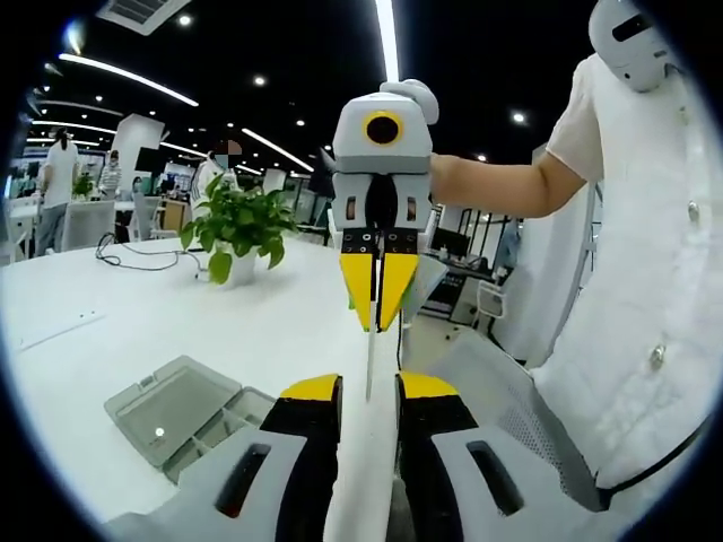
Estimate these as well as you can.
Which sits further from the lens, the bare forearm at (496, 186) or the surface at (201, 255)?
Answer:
The surface at (201, 255) lies farther out.
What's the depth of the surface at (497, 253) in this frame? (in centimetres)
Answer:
The camera is 265.9 centimetres from the surface at (497, 253).
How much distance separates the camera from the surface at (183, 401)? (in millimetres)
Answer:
That's 185 millimetres.
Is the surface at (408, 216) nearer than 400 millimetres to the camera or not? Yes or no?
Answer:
yes
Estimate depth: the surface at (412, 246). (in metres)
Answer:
Approximately 0.149 metres.
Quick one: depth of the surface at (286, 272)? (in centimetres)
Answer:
The depth is 91.6 centimetres.
